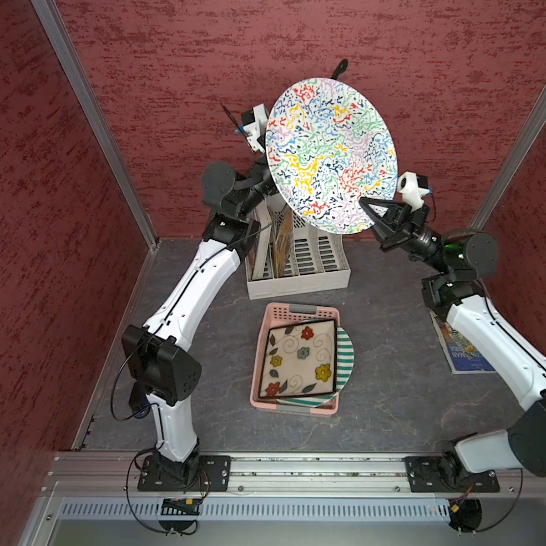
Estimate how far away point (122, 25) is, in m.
0.749
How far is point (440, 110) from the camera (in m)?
0.900
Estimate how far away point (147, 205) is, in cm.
115.1
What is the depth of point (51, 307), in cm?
75.8
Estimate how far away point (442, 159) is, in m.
1.011
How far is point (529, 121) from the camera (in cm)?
90.2
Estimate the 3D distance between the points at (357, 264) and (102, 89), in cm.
90.6
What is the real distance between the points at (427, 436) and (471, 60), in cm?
92.7
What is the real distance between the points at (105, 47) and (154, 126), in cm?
20.1
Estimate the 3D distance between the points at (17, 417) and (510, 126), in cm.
139.6
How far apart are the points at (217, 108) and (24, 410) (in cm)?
83.5
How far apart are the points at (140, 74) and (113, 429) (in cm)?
88.8
